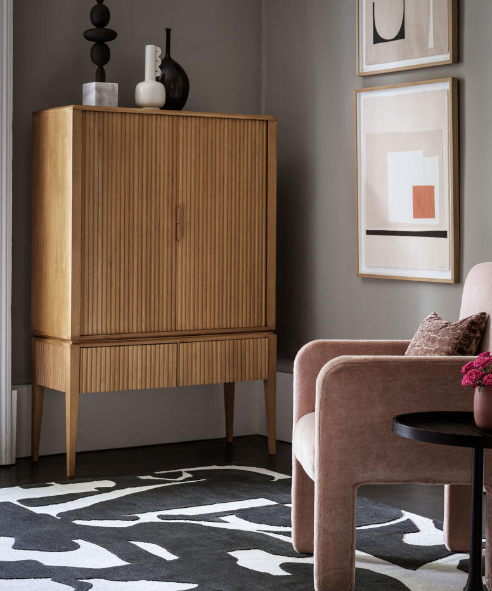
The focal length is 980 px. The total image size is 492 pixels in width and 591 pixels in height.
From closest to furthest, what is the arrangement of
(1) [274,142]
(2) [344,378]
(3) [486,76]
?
1. (2) [344,378]
2. (3) [486,76]
3. (1) [274,142]

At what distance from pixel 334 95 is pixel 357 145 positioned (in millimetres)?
336

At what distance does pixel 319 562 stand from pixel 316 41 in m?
2.90

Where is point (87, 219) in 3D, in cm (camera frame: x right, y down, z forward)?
(-67, -32, 413)

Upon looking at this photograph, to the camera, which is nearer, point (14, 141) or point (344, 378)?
point (344, 378)

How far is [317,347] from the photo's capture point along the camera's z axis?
3.17m

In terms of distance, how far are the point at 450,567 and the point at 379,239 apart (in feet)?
5.94

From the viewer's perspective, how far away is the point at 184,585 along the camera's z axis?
275cm

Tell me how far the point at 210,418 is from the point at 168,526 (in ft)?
5.55

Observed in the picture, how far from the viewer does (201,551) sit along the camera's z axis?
10.0ft

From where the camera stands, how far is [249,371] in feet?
15.0

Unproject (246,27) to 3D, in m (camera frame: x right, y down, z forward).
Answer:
(0.00, -1.41, 5.12)

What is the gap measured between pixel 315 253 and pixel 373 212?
505 mm

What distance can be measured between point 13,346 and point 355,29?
2.16m

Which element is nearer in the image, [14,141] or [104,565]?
[104,565]

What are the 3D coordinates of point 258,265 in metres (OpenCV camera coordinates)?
(0.06, -0.14, 4.59)

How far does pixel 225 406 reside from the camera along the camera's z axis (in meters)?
4.94

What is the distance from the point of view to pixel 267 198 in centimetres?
461

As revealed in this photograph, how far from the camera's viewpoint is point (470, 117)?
13.1 ft

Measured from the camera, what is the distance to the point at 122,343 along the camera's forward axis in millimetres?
4209

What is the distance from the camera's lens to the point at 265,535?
3256 millimetres

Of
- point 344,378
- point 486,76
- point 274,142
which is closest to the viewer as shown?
point 344,378
